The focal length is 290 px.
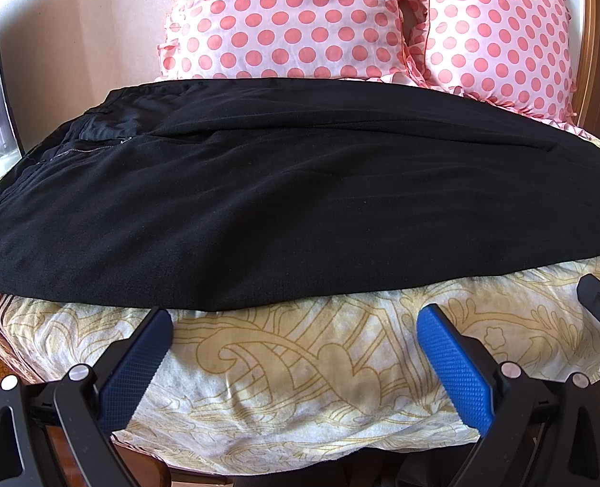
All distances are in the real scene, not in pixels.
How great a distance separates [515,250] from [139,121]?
14.33 inches

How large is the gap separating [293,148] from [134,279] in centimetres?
16.5

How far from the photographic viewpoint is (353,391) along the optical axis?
0.329ft

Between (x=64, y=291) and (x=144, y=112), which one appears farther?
(x=144, y=112)

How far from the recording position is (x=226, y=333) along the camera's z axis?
113mm

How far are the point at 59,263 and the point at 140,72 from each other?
639 millimetres

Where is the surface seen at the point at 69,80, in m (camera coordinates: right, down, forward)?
(-0.627, -0.434, 0.517)

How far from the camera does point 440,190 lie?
185 mm

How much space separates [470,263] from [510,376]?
8.2cm

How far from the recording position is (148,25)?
462 millimetres

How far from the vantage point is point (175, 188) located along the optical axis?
0.600 feet

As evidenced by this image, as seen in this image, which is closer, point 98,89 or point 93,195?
point 93,195

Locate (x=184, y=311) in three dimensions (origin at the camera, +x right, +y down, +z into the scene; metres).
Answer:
(-0.050, 0.030, 0.120)

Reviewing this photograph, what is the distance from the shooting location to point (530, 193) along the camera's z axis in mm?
184

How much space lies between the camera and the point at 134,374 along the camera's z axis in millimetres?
75

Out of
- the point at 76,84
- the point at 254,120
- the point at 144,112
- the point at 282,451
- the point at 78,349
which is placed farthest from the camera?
the point at 76,84

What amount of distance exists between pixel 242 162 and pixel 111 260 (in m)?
0.123

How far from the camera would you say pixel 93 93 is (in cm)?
55.8

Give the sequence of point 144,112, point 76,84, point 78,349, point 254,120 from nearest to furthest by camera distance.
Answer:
point 78,349
point 254,120
point 144,112
point 76,84

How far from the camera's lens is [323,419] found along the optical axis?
0.104 meters

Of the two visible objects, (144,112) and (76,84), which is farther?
(76,84)

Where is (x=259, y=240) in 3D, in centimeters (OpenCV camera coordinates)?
(-2.0, -0.1, 14.6)
